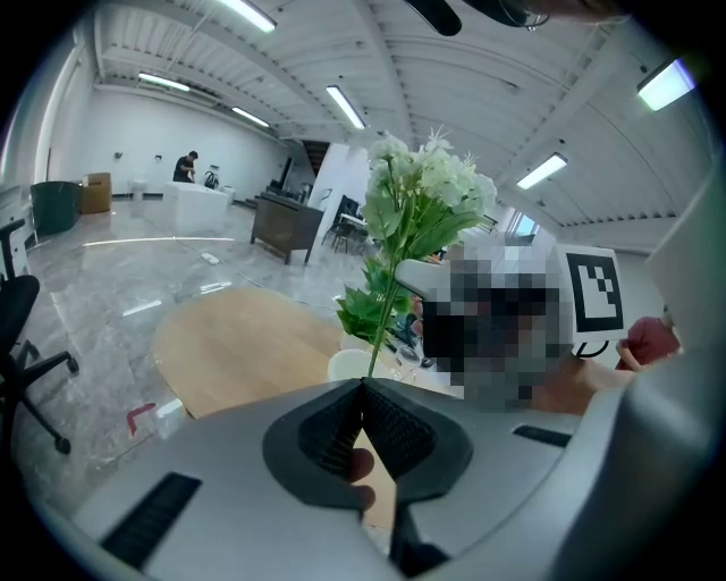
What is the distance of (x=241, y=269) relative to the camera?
5.017 ft

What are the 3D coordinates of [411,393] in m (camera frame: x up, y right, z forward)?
(-0.054, 0.027, 0.082)

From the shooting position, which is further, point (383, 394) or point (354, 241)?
point (354, 241)

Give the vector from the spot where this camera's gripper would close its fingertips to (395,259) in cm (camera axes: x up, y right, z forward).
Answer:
(8.6, 2.6, 5.4)

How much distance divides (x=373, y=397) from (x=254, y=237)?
2.719 m

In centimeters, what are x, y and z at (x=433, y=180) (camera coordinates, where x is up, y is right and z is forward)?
(10.2, 6.6, 13.3)

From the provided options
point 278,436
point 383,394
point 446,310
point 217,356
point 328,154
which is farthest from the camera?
point 328,154

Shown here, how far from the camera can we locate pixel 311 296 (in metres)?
1.658

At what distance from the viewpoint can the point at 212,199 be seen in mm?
1816

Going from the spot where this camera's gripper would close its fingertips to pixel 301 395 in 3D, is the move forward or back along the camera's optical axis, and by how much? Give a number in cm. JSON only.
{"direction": "back", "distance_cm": 3.2}

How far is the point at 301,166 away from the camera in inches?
190.90

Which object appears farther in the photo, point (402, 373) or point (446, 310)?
point (402, 373)

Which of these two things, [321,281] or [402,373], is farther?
[321,281]

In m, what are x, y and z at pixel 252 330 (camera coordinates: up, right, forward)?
(-0.112, -0.318, 0.449)

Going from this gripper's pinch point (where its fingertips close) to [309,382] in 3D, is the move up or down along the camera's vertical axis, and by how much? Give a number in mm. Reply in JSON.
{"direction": "down", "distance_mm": 172}

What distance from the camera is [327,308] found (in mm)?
1600

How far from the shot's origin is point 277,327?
0.509m

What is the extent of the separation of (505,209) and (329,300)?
20.573 ft

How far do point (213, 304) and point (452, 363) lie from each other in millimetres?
639

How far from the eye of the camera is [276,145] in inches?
164.91

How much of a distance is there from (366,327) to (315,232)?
6.784ft

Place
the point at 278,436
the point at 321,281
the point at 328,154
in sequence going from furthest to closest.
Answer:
1. the point at 328,154
2. the point at 321,281
3. the point at 278,436

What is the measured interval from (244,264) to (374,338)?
5.877 feet

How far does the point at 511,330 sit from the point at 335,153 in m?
5.441

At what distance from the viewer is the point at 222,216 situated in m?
2.072

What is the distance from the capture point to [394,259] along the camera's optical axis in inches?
6.45

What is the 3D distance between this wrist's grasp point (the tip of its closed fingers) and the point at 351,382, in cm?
1.8
